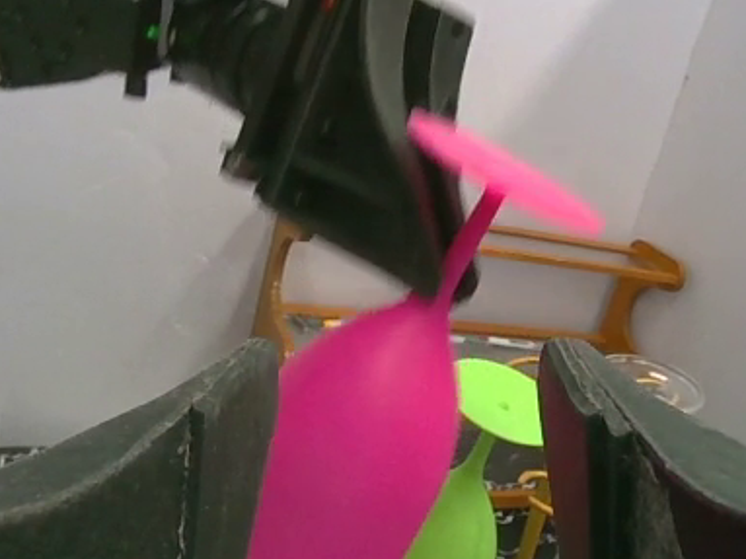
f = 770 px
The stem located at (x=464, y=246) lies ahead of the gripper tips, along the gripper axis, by 8.9 cm.
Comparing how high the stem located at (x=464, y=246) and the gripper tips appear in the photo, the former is higher.
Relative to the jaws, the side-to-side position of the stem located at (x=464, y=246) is 1.4 cm to the right.
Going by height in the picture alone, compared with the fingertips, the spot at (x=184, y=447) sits lower.
